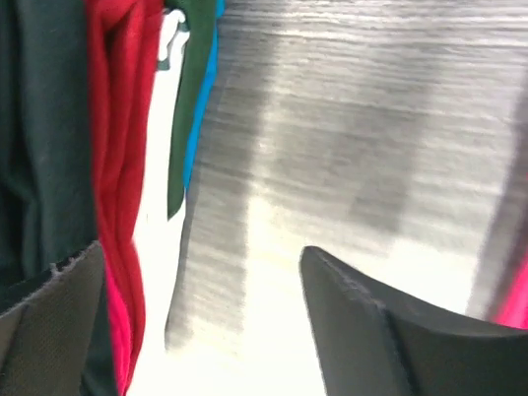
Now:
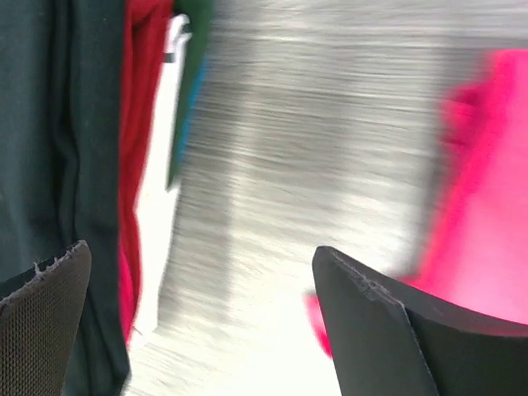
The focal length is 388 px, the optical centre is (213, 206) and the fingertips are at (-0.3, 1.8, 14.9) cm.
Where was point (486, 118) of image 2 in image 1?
out of view
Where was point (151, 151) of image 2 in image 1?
[146, 173]
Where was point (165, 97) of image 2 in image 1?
[160, 111]
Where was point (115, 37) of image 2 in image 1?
[72, 52]
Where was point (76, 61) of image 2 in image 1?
[24, 84]
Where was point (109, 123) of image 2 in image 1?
[71, 157]
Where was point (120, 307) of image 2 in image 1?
[114, 348]
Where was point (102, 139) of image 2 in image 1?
[64, 177]
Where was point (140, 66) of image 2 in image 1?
[120, 79]
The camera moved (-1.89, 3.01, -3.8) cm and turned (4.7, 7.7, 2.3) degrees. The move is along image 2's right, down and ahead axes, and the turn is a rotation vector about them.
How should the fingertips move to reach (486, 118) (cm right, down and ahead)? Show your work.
Same point in image 1: out of view, so can't triangulate
Depth by eye: about 16.2 cm
Right of the camera = (x - centre x) * depth / focal length = (486 - 213) * 16.2 / 388 = 11.4 cm
Down from the camera = (y - centre y) * depth / focal length = (118 - 206) * 16.2 / 388 = -3.7 cm
From the fingertips = (right, down, depth) - fingertips = (11.4, -3.7, 16.2) - (-0.3, 1.8, 14.9) = (11.7, -5.5, 1.3) cm
Between the fingers? no
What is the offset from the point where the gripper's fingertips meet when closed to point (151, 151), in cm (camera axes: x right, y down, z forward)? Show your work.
Same point in image 1: (146, 173)
Lens distortion: small
Corrected for the turn = (146, 173) rotated by (-4.7, -7.7, -2.3) degrees = (90, 208)
Parallax in x = 90 - 151 = -61 px
Pixels from centre = 90 - 213 = -123 px
Depth = (focal length * move right - pixels from centre * move ahead) / parallax = (388 * (-1.89) - (-123) * (-3.8)) / (-61) = (-733.32 - 467.4) / (-61) = -1200.72 / (-61) = 19.7 cm
Right of the camera = (x - centre x) * depth / focal length = (151 - 213) * 19.7 / 388 = -3.1 cm
Down from the camera = (y - centre y) * depth / focal length = (151 - 206) * 19.7 / 388 = -2.8 cm
From the fingertips = (right, down, depth) - fingertips = (-3.1, -2.8, 19.7) - (-0.3, 1.8, 14.9) = (-2.8, -4.6, 4.8) cm
Between the fingers? no
